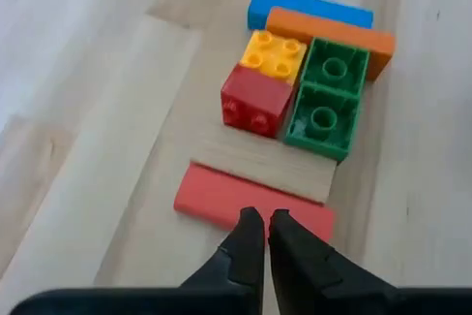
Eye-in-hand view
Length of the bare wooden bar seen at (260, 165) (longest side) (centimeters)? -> 7.2
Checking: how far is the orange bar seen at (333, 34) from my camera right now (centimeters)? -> 17.5
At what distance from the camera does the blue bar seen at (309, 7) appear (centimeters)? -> 19.0
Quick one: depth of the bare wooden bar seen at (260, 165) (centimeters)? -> 15.9
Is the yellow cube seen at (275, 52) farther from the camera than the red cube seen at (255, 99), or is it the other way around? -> yellow cube
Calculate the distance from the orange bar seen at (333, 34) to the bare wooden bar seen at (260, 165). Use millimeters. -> 86
